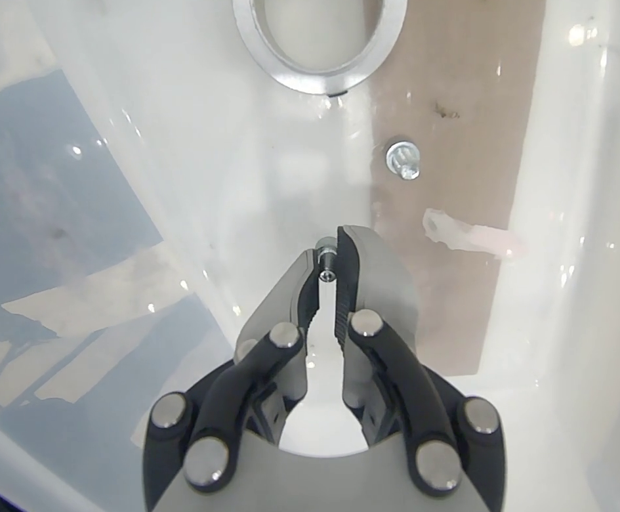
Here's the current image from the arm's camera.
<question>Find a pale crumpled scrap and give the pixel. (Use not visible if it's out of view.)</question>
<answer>[472, 236]</answer>
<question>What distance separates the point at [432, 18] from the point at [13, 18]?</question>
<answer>14 cm</answer>
